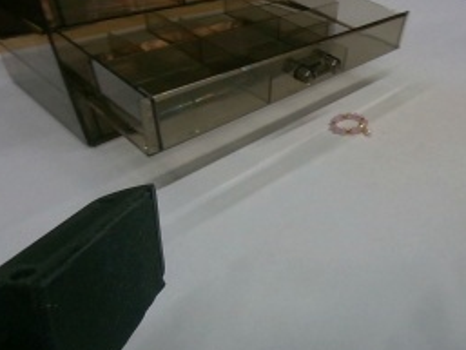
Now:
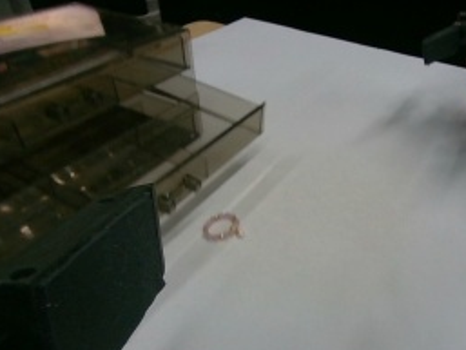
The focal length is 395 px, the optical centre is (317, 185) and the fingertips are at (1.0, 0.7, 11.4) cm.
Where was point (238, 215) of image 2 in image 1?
[366, 118]
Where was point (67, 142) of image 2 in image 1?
[219, 12]
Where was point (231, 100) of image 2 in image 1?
[371, 7]
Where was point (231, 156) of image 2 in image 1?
[364, 63]
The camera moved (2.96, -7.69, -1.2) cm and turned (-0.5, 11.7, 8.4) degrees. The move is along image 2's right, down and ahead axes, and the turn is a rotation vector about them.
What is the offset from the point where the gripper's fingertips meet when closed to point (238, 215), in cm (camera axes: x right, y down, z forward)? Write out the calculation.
Match in image 1: (366, 118)
Lens distortion: small
Corrected for the turn = (366, 118) rotated by (0.5, -11.7, -8.4) degrees = (275, 114)
Disparity in y = 114 - 215 = -101 px
Pixels from centre = 114 - 185 = -71 px
Depth = (focal length · move down - pixels from centre · move ahead) / disparity = (395 · (-7.69) - (-71) · (-1.2)) / (-101) = (-3037.55 - 85.2) / (-101) = -3122.75 / (-101) = 30.9 cm
Right of the camera = (x - centre x) · depth / focal length = (238 - 317) · 30.9 / 395 = -6.2 cm
Down from the camera = (y - centre y) · depth / focal length = (215 - 185) · 30.9 / 395 = 2.3 cm
From the fingertips = (right, down, depth) - fingertips = (-6.2, 2.3, 30.9) - (1.0, 0.7, 11.4) = (-7.2, 1.6, 19.5) cm
Between the fingers? no
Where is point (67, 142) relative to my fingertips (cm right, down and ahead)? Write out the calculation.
Match in image 1: (219, 12)
Lens distortion: small
Corrected for the turn = (219, 12) rotated by (0.5, -11.7, -8.4) degrees = (99, 17)
Disparity in y = 17 - 142 = -125 px
Pixels from centre = 17 - 185 = -168 px
Depth = (focal length · move down - pixels from centre · move ahead) / disparity = (395 · (-7.69) - (-168) · (-1.2)) / (-125) = (-3037.55 - 201.6) / (-125) = -3239.15 / (-125) = 25.9 cm
Right of the camera = (x - centre x) · depth / focal length = (67 - 317) · 25.9 / 395 = -16.4 cm
Down from the camera = (y - centre y) · depth / focal length = (142 - 185) · 25.9 / 395 = -2.8 cm
From the fingertips = (right, down, depth) - fingertips = (-16.4, -2.8, 25.9) - (1.0, 0.7, 11.4) = (-17.4, -3.5, 14.5) cm
Between the fingers? no
